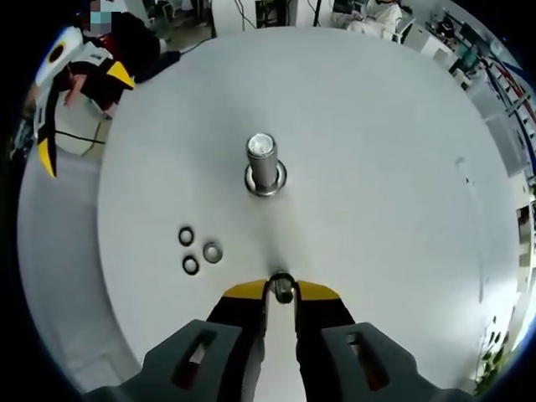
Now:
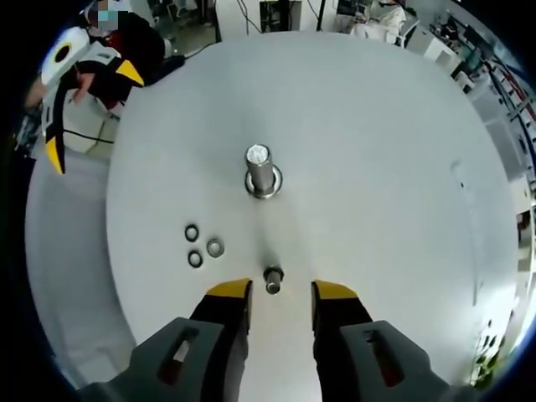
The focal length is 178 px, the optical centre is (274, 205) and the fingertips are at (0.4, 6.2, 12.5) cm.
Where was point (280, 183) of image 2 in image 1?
[283, 180]
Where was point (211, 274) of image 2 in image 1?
[208, 281]
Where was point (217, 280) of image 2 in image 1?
[222, 285]
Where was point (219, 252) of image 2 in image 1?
[217, 257]
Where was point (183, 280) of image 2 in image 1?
[178, 288]
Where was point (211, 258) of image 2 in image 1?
[208, 264]
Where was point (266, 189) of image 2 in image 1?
[270, 186]
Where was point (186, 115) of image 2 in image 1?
[180, 110]
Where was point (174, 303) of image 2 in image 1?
[169, 313]
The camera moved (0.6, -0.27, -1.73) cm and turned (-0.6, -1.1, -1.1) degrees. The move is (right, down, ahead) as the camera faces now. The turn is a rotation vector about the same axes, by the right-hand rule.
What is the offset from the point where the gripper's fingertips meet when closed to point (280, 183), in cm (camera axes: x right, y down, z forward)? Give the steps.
Match in image 1: (283, 180)
Lens distortion: small
With the camera's turn undone = (283, 180) rotated by (0.6, 1.1, 1.1) degrees = (287, 178)
Shift in x = 287 - 280 = 7 px, too small to triangulate
Depth by eye: about 16.9 cm
Right of the camera = (x - centre x) * depth / focal length = (280 - 274) * 16.9 / 178 = 0.6 cm
Down from the camera = (y - centre y) * depth / focal length = (183 - 205) * 16.9 / 178 = -2.1 cm
From the fingertips = (right, down, depth) - fingertips = (0.6, -2.1, 16.9) - (0.4, 6.2, 12.5) = (0.2, -8.3, 4.4) cm
Between the fingers? no
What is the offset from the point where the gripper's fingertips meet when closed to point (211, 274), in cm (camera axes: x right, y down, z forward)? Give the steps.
Match in image 1: (208, 281)
Lens distortion: too large to triangulate
Depth by eye: about 16.5 cm
Right of the camera: about -6.4 cm
Down from the camera: about 7.0 cm
From the fingertips = (right, down, depth) - fingertips = (-6.4, 7.0, 16.5) - (0.4, 6.2, 12.5) = (-6.8, 0.8, 4.0) cm
Between the fingers? no
